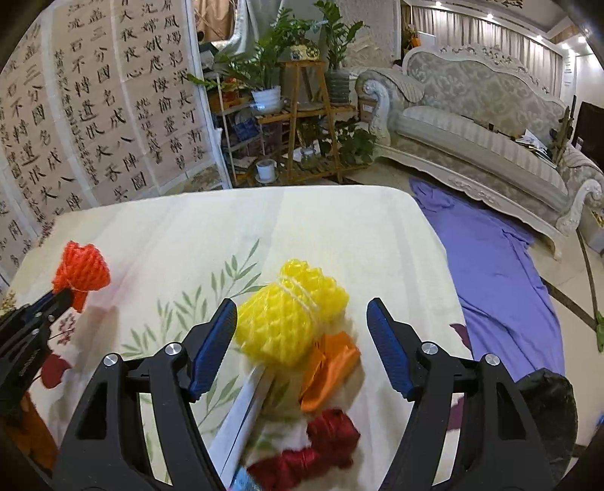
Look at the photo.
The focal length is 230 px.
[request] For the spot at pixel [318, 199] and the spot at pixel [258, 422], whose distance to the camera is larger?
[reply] the spot at pixel [318, 199]
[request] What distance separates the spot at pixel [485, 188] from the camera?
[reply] approximately 107.4 centimetres
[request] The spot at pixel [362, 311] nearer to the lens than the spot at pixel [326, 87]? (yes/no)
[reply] yes
